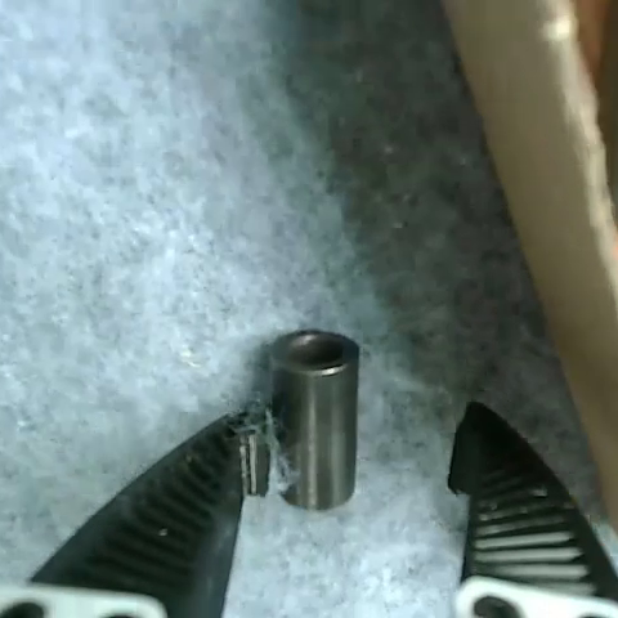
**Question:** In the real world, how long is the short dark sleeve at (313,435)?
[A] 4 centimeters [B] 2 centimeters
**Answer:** [A] 4 centimeters

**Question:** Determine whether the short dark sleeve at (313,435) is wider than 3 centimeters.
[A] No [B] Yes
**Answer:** [A] No

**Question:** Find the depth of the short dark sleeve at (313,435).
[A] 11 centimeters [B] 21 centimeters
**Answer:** [A] 11 centimeters

